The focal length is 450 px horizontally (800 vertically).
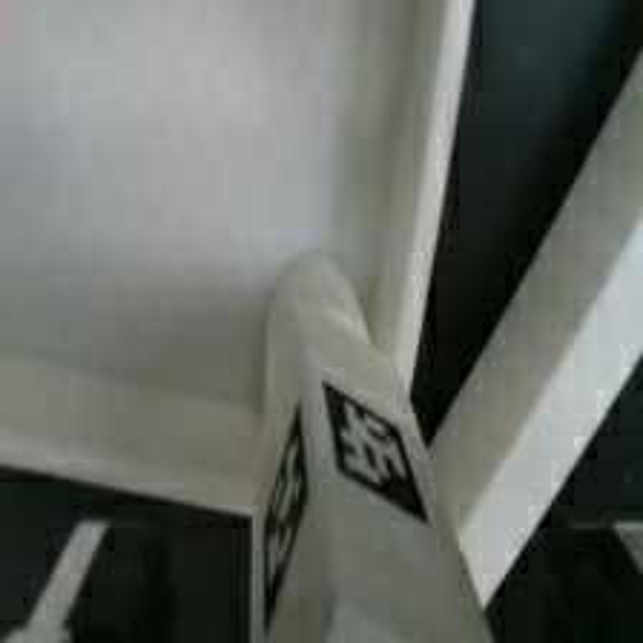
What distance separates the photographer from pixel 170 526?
16.7 centimetres

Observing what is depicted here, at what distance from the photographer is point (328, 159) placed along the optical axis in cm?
14.4

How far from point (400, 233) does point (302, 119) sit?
37 mm

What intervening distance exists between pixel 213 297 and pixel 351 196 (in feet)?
0.16

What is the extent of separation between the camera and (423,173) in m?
0.14

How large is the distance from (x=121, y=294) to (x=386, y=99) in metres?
0.09

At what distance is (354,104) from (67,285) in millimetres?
96

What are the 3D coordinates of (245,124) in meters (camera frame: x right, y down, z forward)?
(-0.025, -0.033, 0.139)

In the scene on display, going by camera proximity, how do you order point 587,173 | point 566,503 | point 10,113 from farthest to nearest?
1. point 566,503
2. point 587,173
3. point 10,113

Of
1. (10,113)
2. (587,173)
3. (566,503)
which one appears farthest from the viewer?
(566,503)

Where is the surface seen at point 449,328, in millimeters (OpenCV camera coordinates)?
(44, 2, 164)

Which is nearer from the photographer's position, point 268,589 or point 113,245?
point 268,589

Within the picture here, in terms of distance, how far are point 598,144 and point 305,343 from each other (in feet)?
0.37

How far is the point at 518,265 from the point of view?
0.16m

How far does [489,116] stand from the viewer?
14.9cm

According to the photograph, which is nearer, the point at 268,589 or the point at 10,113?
the point at 268,589

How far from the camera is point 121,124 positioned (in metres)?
0.14

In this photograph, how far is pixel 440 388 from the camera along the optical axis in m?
0.17

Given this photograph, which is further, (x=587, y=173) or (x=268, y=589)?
(x=587, y=173)

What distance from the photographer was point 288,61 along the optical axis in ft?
0.45

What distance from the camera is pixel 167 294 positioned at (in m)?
0.15

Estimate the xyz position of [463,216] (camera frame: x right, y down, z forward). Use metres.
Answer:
(0.047, -0.019, 0.155)

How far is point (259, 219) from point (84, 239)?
54 mm
